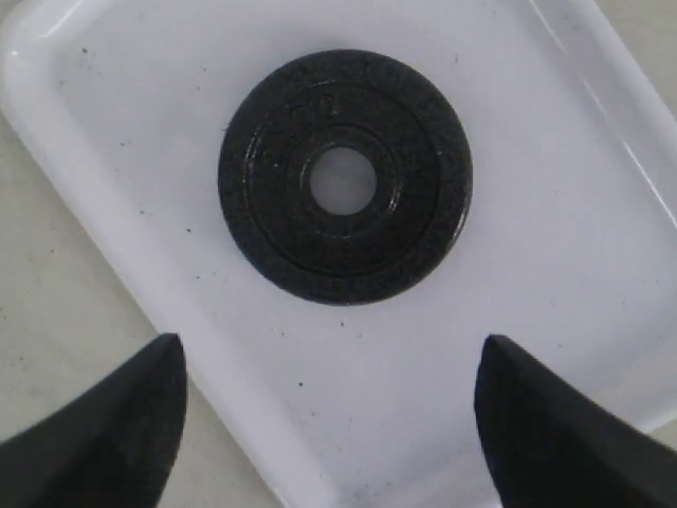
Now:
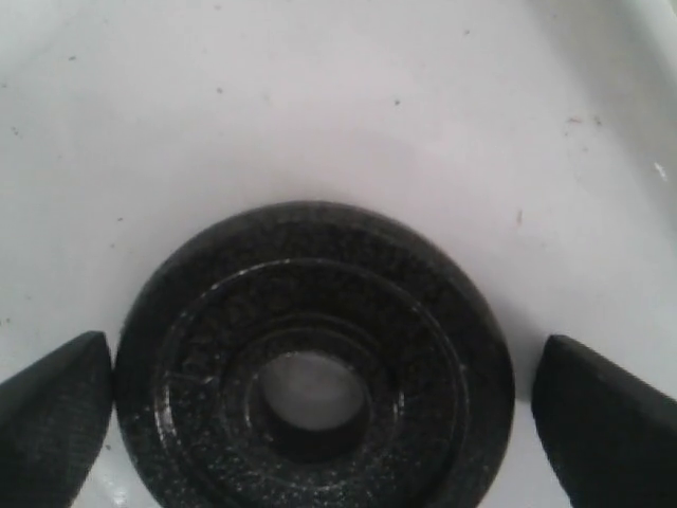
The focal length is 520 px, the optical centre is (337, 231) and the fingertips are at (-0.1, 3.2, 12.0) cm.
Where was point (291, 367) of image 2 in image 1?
[328, 170]
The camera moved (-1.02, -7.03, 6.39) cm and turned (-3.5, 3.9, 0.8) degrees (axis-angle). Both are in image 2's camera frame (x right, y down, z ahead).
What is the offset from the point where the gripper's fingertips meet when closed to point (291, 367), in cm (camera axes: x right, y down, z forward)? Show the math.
Match in image 1: (328, 170)
Lens distortion: small
With the camera's turn undone = (328, 170) rotated by (3.5, -3.9, -0.8) degrees = (291, 138)
Parallax in y = 138 - 367 = -229 px
Pixels from centre = 138 - 231 = -93 px
Depth = (focal length * move down - pixels from centre * move ahead) / parallax = (520 * (-7.03) - (-93) * 6.39) / (-229) = (-3655.6 - (-594.27)) / (-229) = -3061.33 / (-229) = 13.4 cm
Right of the camera = (x - centre x) * depth / focal length = (291 - 337) * 13.4 / 520 = -1.2 cm
Down from the camera = (y - centre y) * depth / focal length = (367 - 231) * 13.4 / 520 = 3.5 cm
Offset = (right, down, depth) - fingertips = (-1.2, 3.5, 13.4) - (-0.1, 3.2, 12.0) = (-1.1, 0.3, 1.4) cm
Between the fingers? maybe
